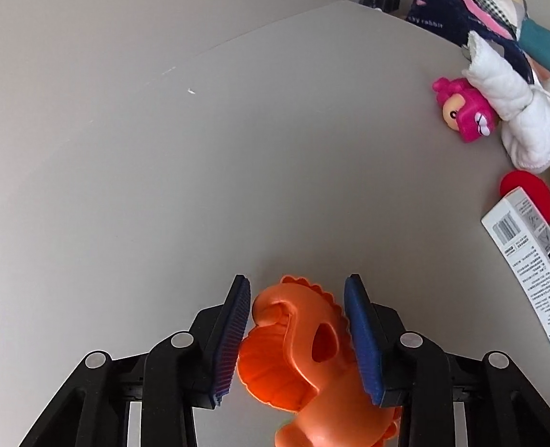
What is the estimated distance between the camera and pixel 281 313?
0.10 metres

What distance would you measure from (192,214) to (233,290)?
2.62 inches

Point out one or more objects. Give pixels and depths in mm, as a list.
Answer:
- rolled white towel (532, 114): 131 mm
- red disc (530, 193): 141 mm
- grey worktop (154, 177): 169 mm
- orange toy (312, 373): 85 mm
- white carton (546, 292): 113 mm

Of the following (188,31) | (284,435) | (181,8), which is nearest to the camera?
(284,435)

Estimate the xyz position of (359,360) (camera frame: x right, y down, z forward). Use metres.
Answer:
(0.025, 0.042, 0.082)

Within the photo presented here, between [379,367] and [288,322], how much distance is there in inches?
1.50

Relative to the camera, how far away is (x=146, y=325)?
12.6 cm

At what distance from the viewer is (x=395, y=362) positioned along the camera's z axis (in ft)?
0.22

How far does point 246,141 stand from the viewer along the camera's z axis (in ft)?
0.60

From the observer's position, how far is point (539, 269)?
117mm

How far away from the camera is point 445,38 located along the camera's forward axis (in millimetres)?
414

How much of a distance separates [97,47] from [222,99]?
11.2 centimetres

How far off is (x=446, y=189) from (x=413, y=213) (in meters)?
0.04

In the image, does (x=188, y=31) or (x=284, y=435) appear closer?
(x=284, y=435)

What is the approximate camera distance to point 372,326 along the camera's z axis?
8.1 cm

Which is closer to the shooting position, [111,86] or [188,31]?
[111,86]

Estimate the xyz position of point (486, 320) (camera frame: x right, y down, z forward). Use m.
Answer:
(0.113, 0.054, 0.123)

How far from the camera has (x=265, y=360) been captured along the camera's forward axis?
9.7 centimetres
